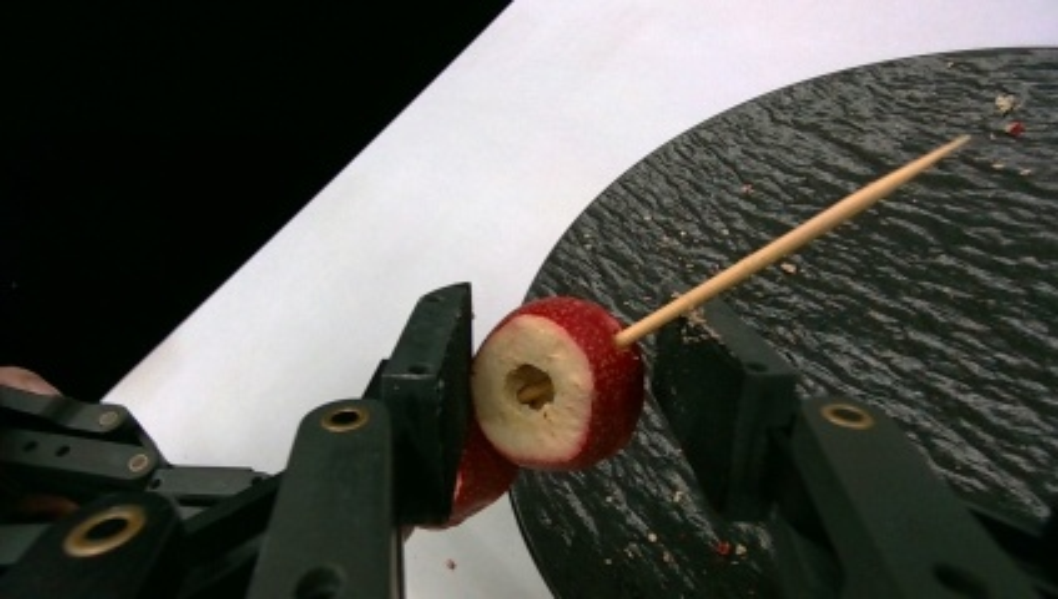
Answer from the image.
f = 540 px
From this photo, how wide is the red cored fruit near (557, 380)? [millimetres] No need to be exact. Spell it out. twenty-eight millimetres
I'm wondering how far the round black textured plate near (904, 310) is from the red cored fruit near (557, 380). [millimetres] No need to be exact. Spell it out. one hundred fourteen millimetres
